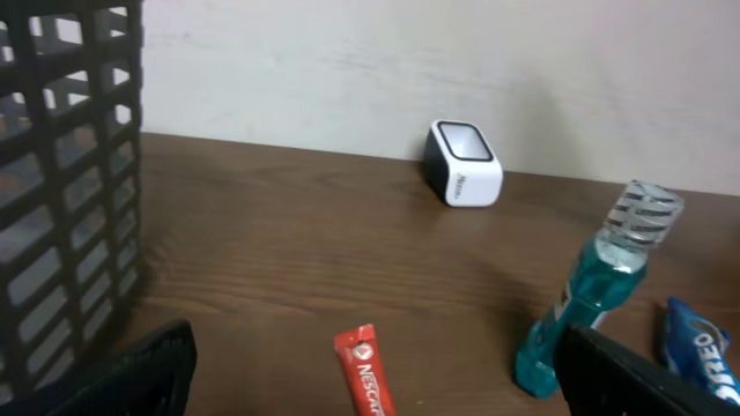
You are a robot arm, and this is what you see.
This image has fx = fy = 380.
The blue packet lies to the gripper's right.
In this image, the red stick sits on the gripper's left.
The fingertips would draw level with the blue packet after a forward move of 163 millimetres.
Projected onto the approach axis, the distance from the fingertips to the red stick comes to 147 millimetres.
